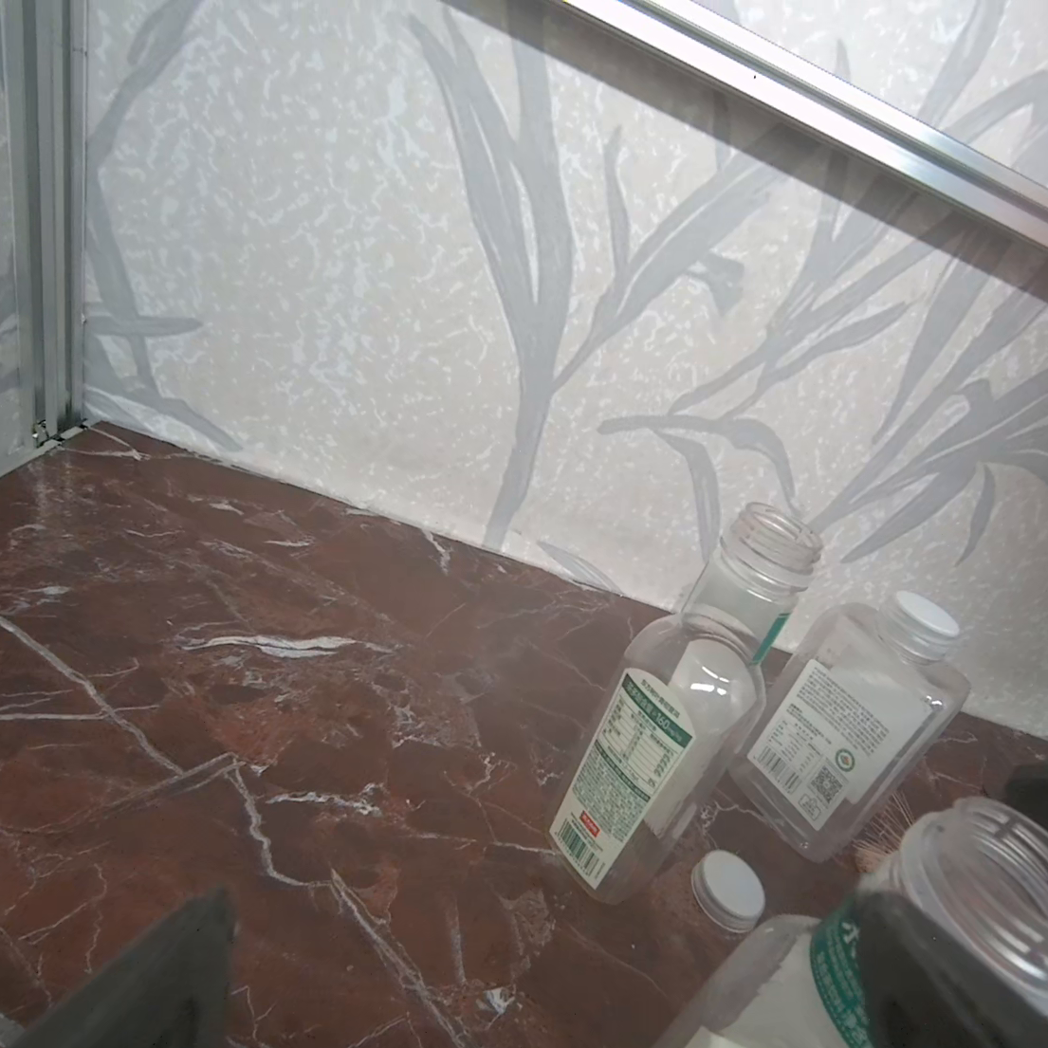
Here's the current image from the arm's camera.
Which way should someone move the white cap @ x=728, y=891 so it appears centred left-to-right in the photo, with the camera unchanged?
left
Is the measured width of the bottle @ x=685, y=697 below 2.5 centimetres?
Nope
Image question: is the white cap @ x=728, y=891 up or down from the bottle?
down
